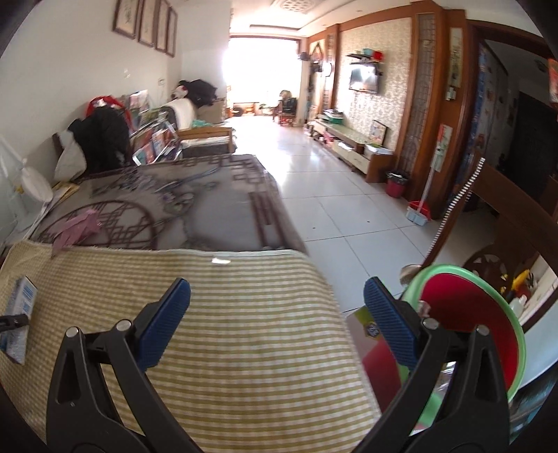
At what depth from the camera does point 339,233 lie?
162.1 cm

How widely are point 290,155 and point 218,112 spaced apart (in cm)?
139.6

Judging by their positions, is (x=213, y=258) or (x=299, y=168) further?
(x=299, y=168)

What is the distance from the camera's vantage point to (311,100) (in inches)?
176.11

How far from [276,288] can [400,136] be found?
8.920ft

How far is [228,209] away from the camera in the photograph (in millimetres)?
422

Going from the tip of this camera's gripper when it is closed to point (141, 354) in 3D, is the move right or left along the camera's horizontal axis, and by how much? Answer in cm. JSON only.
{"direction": "left", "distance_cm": 5.1}

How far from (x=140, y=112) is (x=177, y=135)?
609 millimetres

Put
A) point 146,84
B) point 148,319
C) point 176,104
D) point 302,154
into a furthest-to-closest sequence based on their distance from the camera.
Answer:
point 302,154
point 176,104
point 146,84
point 148,319

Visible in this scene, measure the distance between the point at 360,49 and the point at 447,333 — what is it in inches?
153.83

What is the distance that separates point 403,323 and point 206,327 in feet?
0.709

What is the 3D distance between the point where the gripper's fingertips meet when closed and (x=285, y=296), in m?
0.148

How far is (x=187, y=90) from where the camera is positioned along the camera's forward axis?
8.993 ft

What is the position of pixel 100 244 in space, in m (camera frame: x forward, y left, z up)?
(0.304, 0.341, -0.047)

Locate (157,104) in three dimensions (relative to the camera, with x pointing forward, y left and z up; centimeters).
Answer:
(191.8, 139.4, 132.8)

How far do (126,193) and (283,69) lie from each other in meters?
5.152

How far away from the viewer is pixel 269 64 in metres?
4.039

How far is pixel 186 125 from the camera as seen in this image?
86.18 inches

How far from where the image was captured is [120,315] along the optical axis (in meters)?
0.205

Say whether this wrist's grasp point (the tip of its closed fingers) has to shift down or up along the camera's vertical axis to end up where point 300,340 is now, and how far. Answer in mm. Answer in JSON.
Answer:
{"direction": "down", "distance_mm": 100}

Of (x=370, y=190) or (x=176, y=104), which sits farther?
(x=370, y=190)

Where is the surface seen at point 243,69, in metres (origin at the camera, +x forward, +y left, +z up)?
(3.899, 0.781, 3.357)

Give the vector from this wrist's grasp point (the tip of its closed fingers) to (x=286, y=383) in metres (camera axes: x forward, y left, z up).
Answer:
(0.042, -0.006, -0.128)

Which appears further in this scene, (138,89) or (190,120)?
(190,120)

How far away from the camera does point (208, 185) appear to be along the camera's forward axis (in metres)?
0.505

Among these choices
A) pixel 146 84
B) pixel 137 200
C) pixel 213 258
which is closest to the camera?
pixel 213 258

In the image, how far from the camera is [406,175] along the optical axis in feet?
7.435
